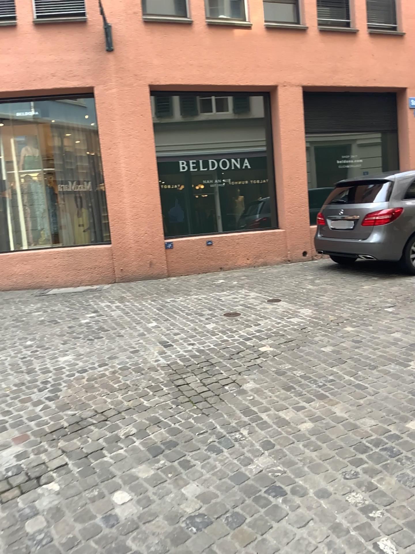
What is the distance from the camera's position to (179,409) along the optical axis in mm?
3127

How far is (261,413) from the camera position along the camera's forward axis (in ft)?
9.84

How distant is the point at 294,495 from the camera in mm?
2199

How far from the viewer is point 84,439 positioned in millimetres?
2799

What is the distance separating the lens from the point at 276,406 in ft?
10.1

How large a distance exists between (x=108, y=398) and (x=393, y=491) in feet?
6.47

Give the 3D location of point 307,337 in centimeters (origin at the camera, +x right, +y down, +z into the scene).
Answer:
(95, 63, 433)

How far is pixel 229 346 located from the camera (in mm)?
4293

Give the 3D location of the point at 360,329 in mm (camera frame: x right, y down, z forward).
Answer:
(1475, 553, 4391)

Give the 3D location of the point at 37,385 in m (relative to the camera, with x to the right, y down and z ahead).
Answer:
(-1.33, 0.89, 3.59)

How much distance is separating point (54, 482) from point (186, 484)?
0.70 m

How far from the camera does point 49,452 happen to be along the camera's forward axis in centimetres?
268

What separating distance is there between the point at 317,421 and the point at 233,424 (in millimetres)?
520

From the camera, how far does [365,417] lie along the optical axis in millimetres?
2820

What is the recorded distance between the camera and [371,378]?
3.33m

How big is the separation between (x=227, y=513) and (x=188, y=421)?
878mm
